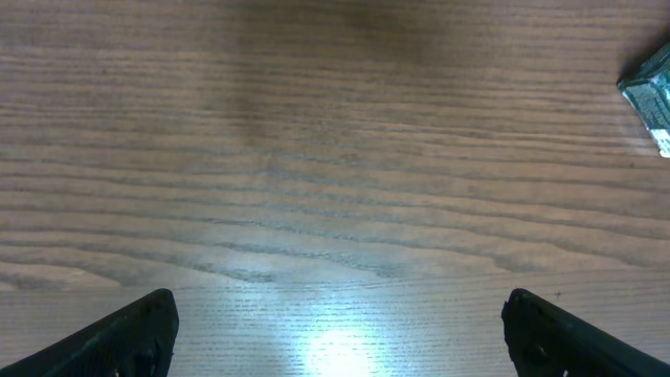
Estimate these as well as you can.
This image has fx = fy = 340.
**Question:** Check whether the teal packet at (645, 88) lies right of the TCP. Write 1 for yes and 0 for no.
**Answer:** 1

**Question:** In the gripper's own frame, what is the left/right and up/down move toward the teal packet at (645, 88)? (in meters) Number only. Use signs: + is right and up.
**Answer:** 0.19, 0.04

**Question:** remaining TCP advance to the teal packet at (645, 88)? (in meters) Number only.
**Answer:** 0.14

